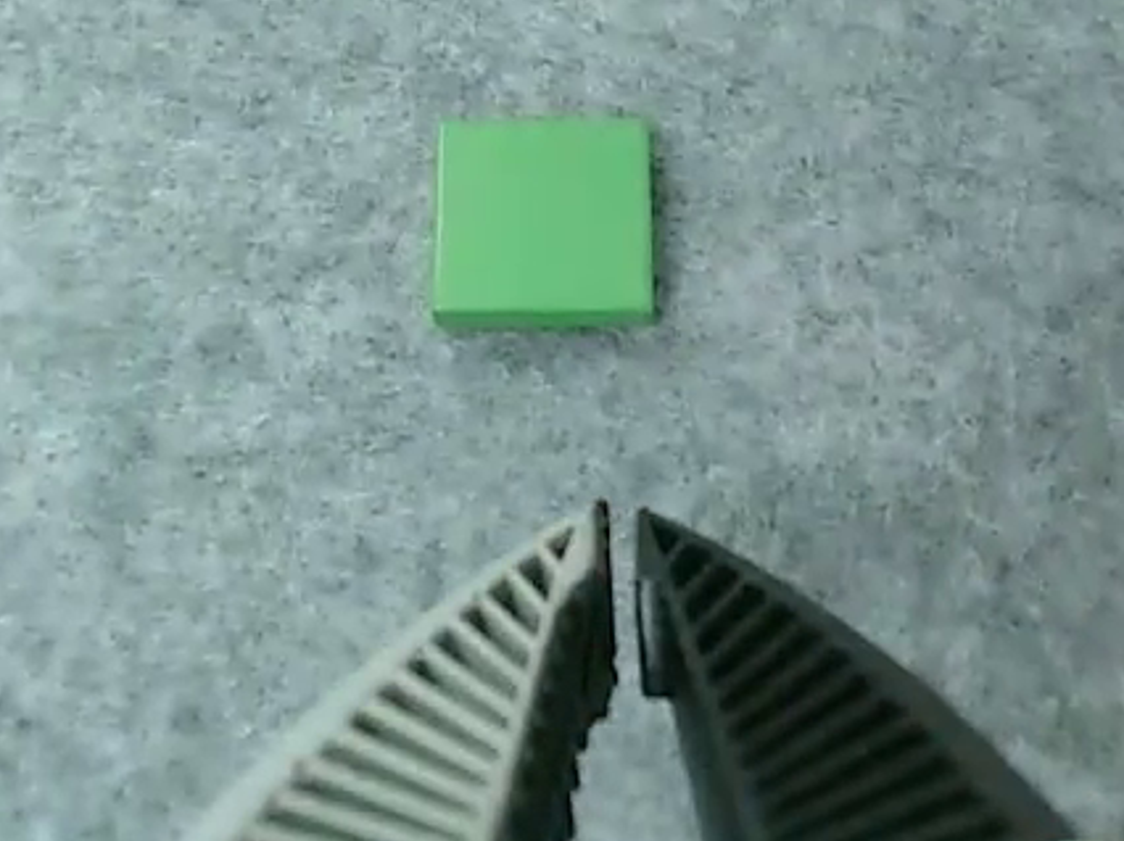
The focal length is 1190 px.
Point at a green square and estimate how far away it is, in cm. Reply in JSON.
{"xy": [539, 225], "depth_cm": 19.1}
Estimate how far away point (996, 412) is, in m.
0.196
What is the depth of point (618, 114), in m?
0.208
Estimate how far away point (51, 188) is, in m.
0.198
